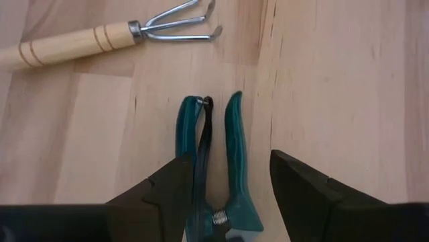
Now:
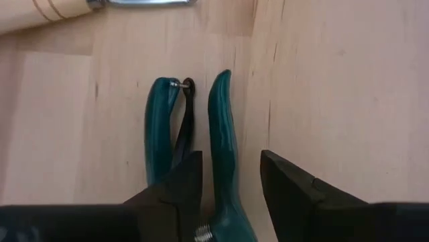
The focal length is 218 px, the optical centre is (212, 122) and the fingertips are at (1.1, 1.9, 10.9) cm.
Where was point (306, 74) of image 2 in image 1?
[300, 95]
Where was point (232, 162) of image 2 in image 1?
[243, 160]
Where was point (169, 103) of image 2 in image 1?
[195, 115]
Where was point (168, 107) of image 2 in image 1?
[195, 118]
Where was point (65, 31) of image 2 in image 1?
[112, 58]
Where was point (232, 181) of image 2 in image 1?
[241, 175]
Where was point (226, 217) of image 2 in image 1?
[238, 204]
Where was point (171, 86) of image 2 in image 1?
[197, 102]
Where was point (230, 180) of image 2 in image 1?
[240, 174]
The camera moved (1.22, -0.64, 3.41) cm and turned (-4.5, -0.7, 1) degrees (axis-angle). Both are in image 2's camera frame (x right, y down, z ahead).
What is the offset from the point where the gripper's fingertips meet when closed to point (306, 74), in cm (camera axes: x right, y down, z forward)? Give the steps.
Same point in image 1: (300, 95)
Lens distortion: small
Without the rotation = (300, 95) rotated by (4.5, 0.7, -1) degrees = (304, 76)
Parallax in x = 304 - 306 = -2 px, too small to triangulate
Estimated depth: about 12.3 cm
Right of the camera = (x - centre x) * depth / focal length = (306 - 212) * 12.3 / 218 = 5.3 cm
Down from the camera = (y - centre y) * depth / focal length = (74 - 122) * 12.3 / 218 = -2.7 cm
From the fingertips = (right, down, depth) - fingertips = (5.3, -2.7, 12.3) - (1.1, 1.9, 10.9) = (4.2, -4.6, 1.4) cm
Between the fingers? no
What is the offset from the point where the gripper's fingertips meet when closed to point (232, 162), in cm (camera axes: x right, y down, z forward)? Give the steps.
Same point in image 1: (243, 160)
Lens distortion: small
Without the rotation = (243, 160) rotated by (4.5, 0.7, -1) degrees = (246, 142)
Parallax in y = 142 - 162 = -20 px
Pixels from centre = 142 - 122 = 20 px
Depth = (focal length * move down - pixels from centre * move ahead) / parallax = (218 * (-0.64) - 20 * 3.41) / (-20) = (-139.52 - 68.2) / (-20) = -207.72 / (-20) = 10.4 cm
Right of the camera = (x - centre x) * depth / focal length = (232 - 212) * 10.4 / 218 = 1.0 cm
Down from the camera = (y - centre y) * depth / focal length = (162 - 122) * 10.4 / 218 = 1.9 cm
From the fingertips = (right, down, depth) - fingertips = (1.0, 1.9, 10.4) - (1.1, 1.9, 10.9) = (-0.1, 0.0, -0.5) cm
Between the fingers? yes
